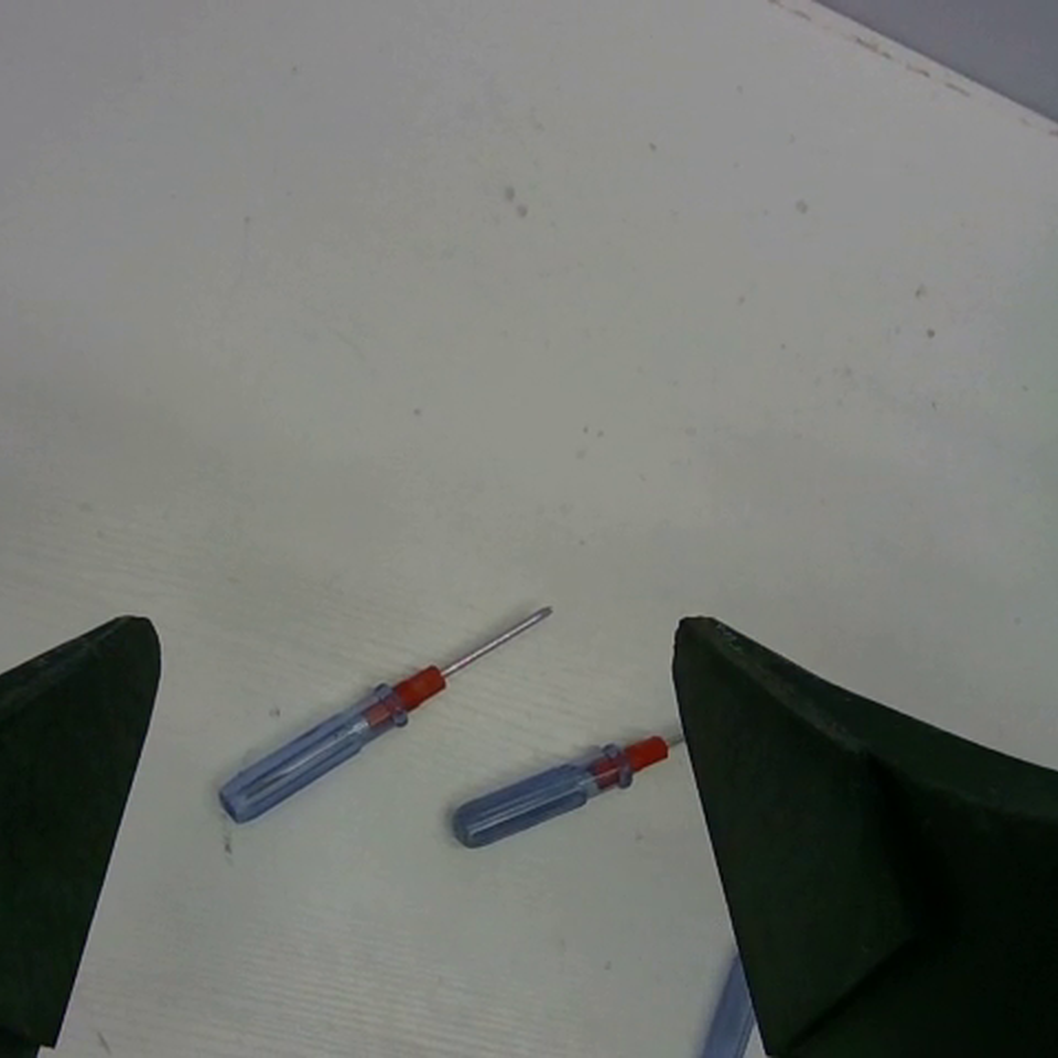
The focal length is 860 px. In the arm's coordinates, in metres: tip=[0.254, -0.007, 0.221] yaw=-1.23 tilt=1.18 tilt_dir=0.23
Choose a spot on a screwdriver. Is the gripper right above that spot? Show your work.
Screwdriver: pixel (331, 743)
Going straight down, the gripper lands at: (293, 723)
Offset right in the picture: about 0.014 m
Offset up in the picture: about -0.009 m
Picture right, in the arm's axes = (cos(yaw), sin(yaw)) = (cos(-1.23), sin(-1.23)) = (0.334, -0.942)
Picture up, in the arm's axes = (-sin(yaw), cos(yaw)) = (0.942, 0.334)
Move = offset right * picture right + offset up * picture up = 0.014 * (0.334, -0.942) + (-0.009) * (0.942, 0.334) = (-0.004, -0.016) m
New position = tip + move = (0.254, -0.007) + (-0.004, -0.016) = (0.250, -0.023) m
Length of the move = sqrt((-0.004)^2 + (-0.016)^2) = 0.016 m
Lined up (within 0.02 m)? 0.016 < 0.02, so yes
